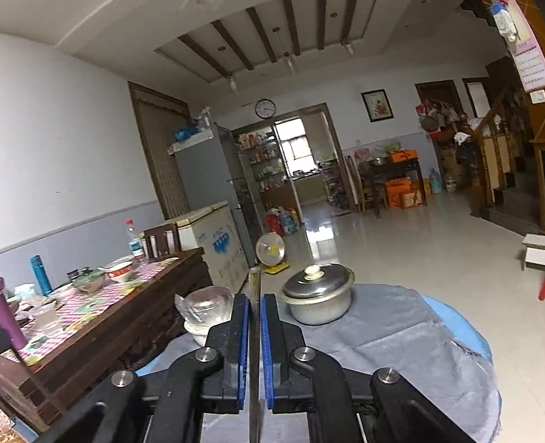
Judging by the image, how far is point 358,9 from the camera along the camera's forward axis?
8.314ft

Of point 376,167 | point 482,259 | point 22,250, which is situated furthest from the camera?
point 376,167

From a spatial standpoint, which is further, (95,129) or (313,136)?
(313,136)

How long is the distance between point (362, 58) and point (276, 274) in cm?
416.9

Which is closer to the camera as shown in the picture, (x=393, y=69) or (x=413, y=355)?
(x=413, y=355)

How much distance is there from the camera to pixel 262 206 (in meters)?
4.387

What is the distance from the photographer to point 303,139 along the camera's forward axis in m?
4.946

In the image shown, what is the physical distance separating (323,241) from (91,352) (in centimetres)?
328.2

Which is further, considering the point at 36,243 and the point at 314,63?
the point at 314,63

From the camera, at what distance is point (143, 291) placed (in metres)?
0.764

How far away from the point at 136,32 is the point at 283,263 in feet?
9.535

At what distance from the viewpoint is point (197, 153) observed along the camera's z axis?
3.152 m

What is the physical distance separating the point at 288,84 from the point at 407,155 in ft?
7.962

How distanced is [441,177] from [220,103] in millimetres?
4376

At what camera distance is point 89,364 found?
1.564 ft

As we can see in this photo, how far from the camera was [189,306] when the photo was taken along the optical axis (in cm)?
69.2

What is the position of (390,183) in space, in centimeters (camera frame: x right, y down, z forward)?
(195.6, -63.8, 412.7)

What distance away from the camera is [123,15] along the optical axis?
1467 mm

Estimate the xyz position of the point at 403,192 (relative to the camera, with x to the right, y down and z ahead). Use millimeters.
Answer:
(2121, -481, 4001)

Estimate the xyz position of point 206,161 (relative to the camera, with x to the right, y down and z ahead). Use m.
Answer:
(-0.787, -0.737, 3.155)

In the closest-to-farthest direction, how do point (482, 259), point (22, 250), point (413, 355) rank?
point (413, 355)
point (22, 250)
point (482, 259)

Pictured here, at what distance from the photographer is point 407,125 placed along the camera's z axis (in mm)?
4331

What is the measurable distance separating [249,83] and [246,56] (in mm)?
1019
